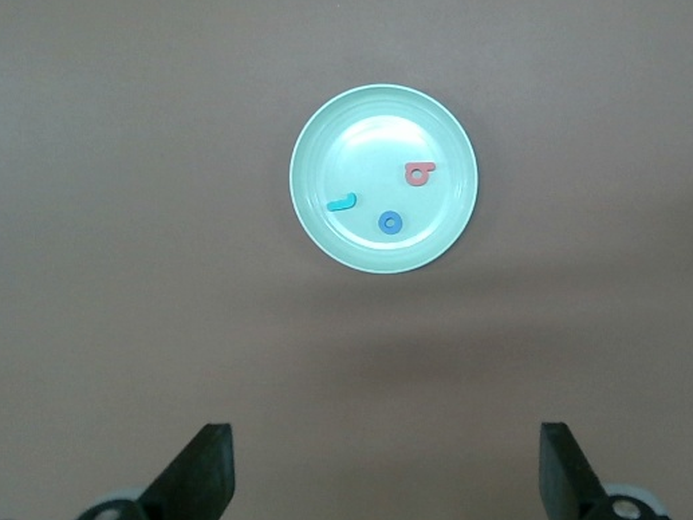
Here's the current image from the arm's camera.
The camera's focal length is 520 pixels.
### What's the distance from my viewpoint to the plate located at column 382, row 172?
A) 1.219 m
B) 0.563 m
B

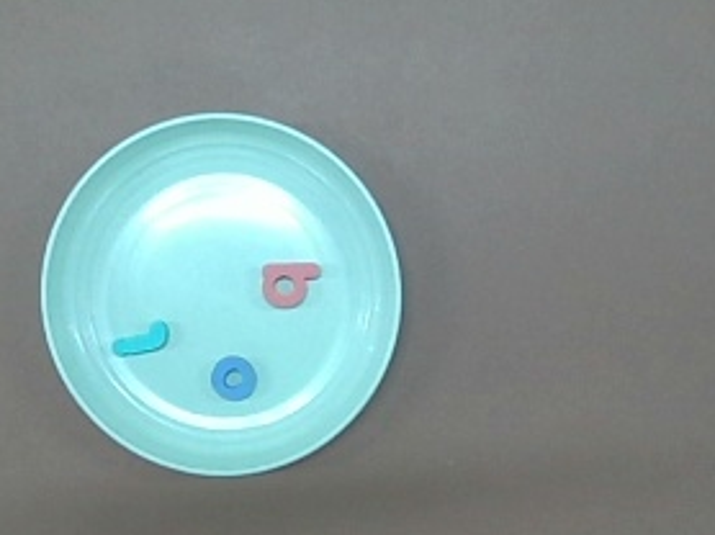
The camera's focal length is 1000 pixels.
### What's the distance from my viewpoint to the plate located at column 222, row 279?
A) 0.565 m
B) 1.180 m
A

